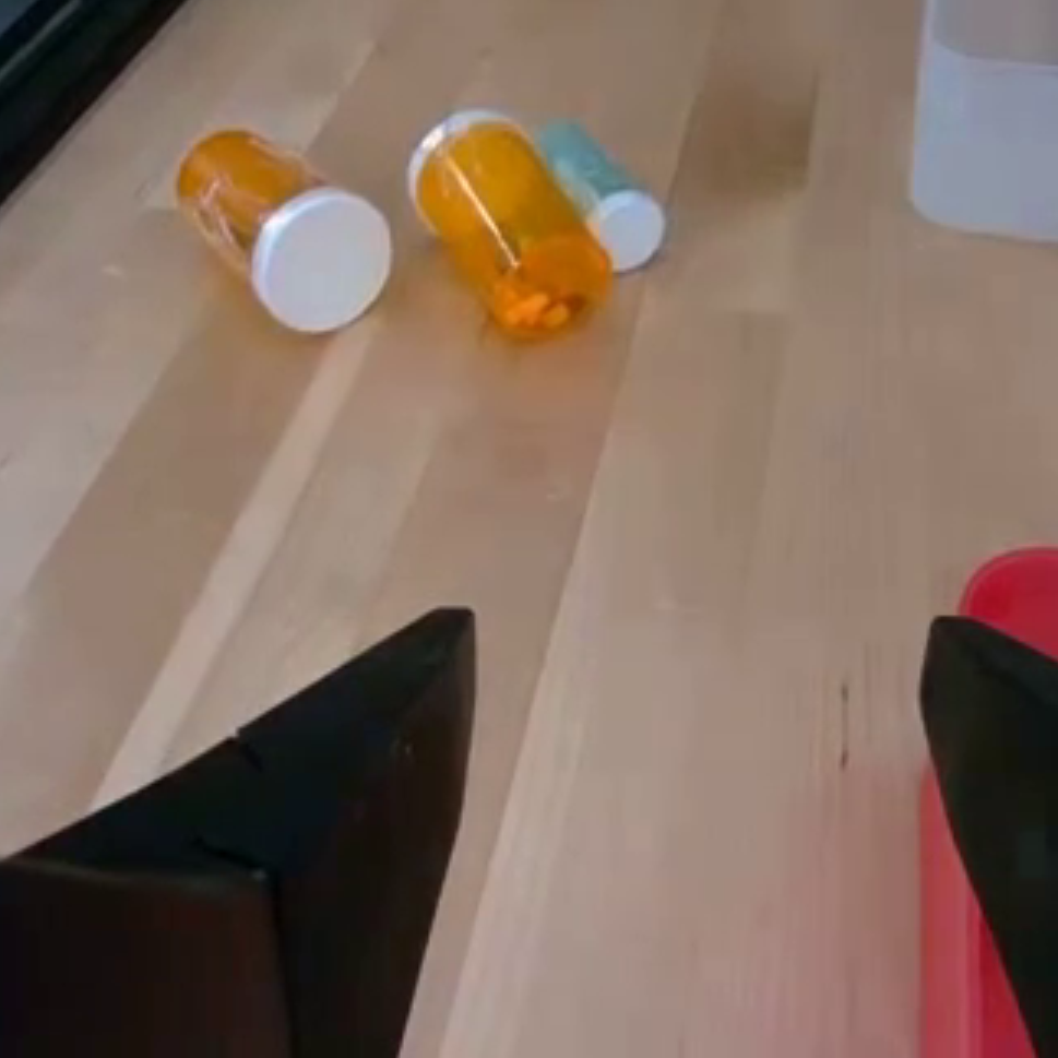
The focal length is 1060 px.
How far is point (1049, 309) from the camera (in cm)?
34.7
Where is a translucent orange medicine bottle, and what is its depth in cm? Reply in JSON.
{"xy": [502, 214], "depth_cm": 33.0}
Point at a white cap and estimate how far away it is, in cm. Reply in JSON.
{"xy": [319, 257], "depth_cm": 32.5}
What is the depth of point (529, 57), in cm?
44.8
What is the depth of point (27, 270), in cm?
36.2
